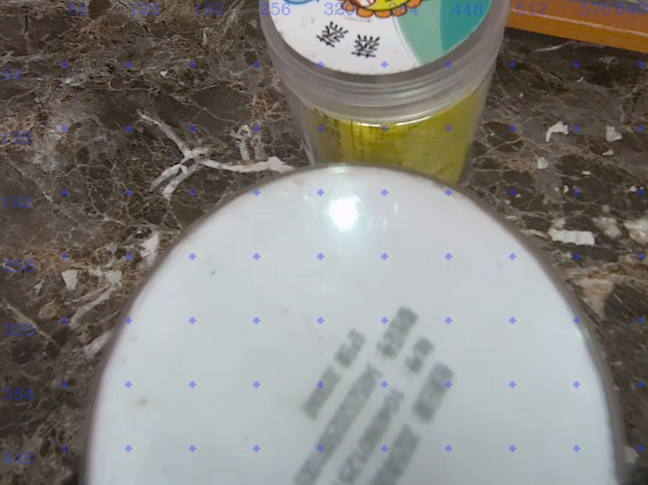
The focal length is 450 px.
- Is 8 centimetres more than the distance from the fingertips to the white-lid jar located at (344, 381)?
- yes
